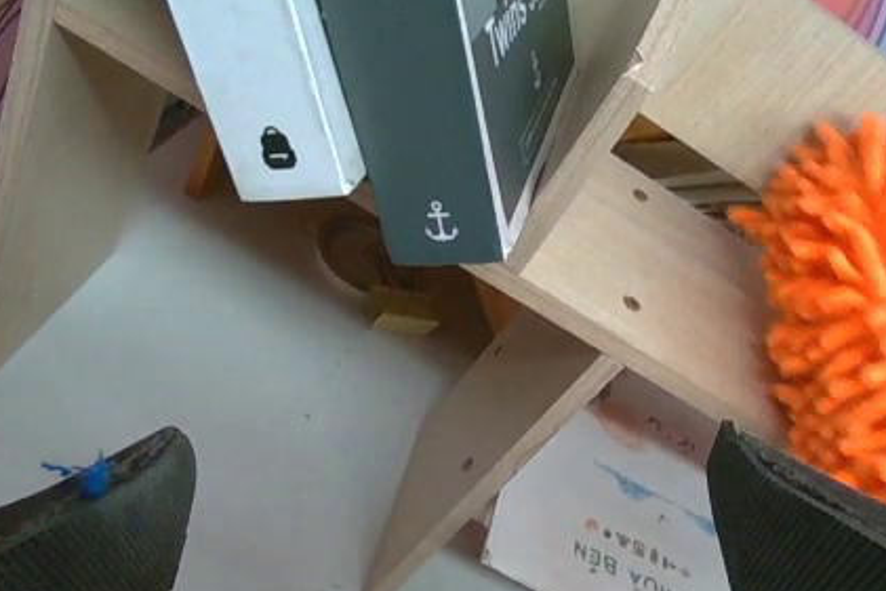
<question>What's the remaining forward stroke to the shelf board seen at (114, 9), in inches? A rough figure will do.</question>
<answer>~8 in</answer>
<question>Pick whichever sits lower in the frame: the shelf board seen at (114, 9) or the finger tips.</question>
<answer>the finger tips</answer>
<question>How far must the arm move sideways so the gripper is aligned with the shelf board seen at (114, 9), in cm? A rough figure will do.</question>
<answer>12 cm left</answer>
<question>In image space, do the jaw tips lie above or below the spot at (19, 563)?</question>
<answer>above</answer>
